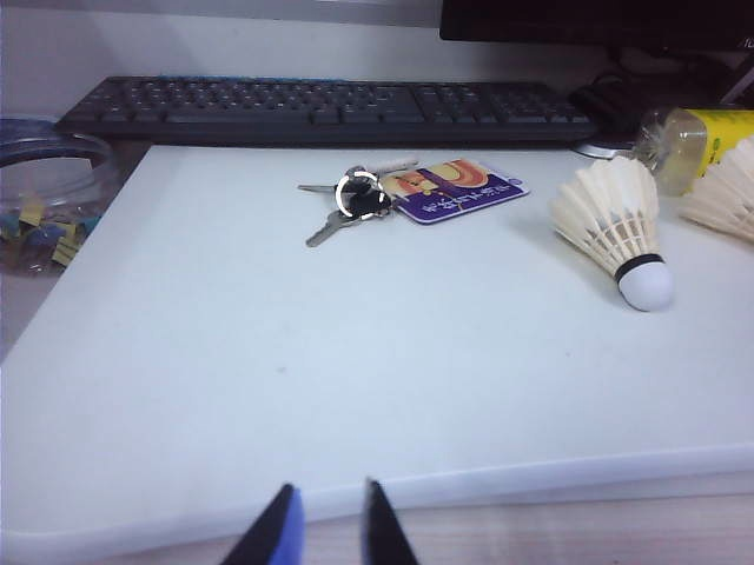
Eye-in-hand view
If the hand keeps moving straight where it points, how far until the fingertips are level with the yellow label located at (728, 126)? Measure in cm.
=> 34.2 cm
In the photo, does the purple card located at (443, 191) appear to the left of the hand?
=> no
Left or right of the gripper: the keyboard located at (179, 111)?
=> left
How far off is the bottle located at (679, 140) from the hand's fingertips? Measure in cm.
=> 41.0 cm
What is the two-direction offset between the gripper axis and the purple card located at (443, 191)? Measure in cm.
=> right by 4.7 cm / down by 4.9 cm
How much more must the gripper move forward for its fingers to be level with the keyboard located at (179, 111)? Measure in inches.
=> 15.4 in
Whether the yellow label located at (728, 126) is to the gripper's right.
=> yes
